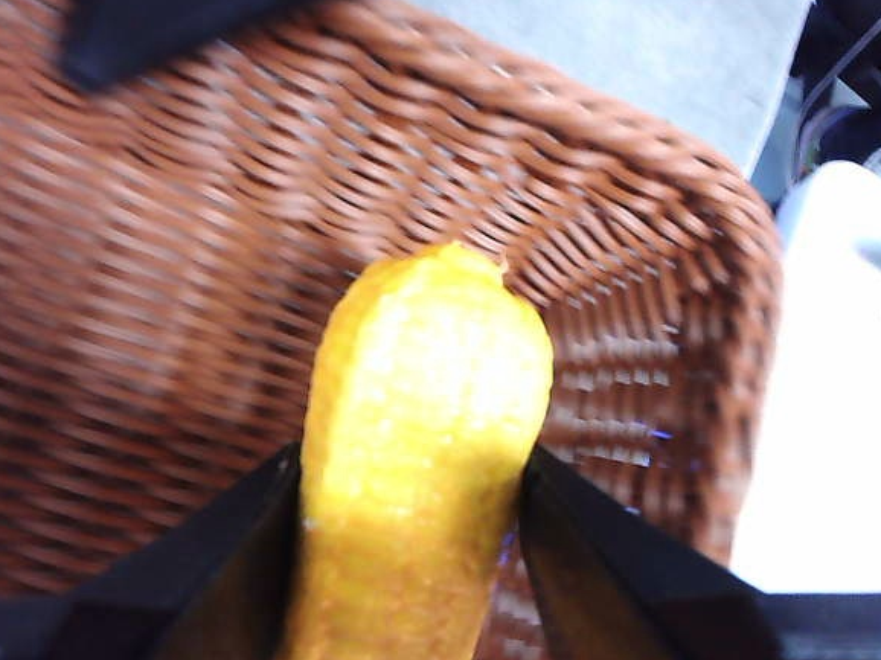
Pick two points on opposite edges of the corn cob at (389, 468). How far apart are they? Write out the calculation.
Real size ≈ 3.9 cm
Edge pixels: (300, 454), (517, 489)
Size in the image = √((517 - 300)² + (489 - 454)²) = 220 px
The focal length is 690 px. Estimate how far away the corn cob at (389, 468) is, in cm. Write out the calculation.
Depth = focal length · real size / size in the image = 690 · 3.9 / 220 = 12.2 cm
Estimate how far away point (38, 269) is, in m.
0.196
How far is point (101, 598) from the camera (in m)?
0.078
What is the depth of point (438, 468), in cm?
11.8
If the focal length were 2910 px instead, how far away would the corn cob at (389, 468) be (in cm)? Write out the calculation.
Depth = focal length · real size / size in the image = 2910 · 3.9 / 220 = 51.6 cm
